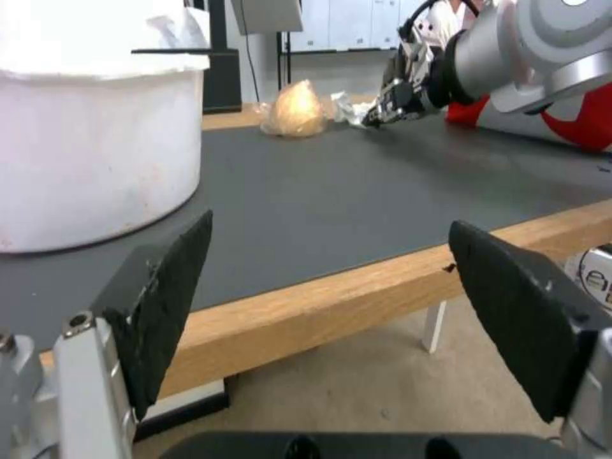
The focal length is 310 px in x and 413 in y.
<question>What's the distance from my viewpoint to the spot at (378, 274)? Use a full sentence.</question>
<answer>In this image, the depth of the spot at (378, 274) is roughly 0.209 metres.</answer>
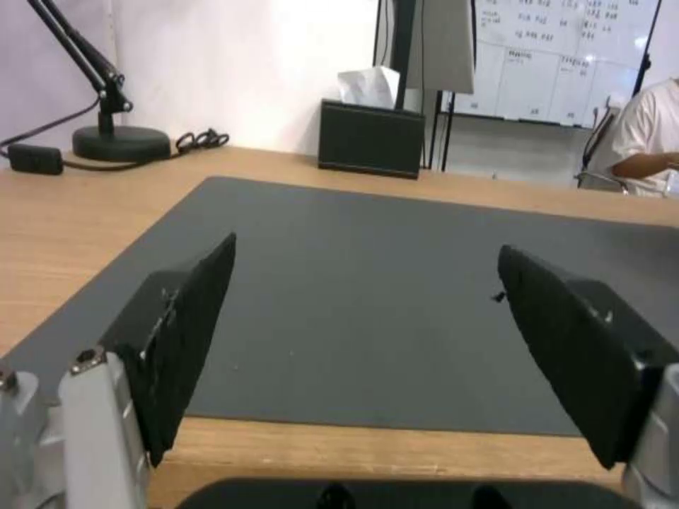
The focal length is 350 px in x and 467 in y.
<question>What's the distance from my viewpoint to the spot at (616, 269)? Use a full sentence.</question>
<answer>In this image, the depth of the spot at (616, 269) is roughly 0.392 metres.</answer>
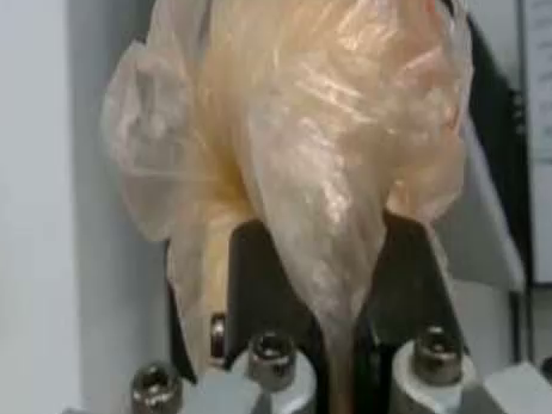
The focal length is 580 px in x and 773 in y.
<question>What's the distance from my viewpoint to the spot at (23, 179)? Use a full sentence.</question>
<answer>In this image, the depth of the spot at (23, 179) is roughly 0.780 metres.</answer>
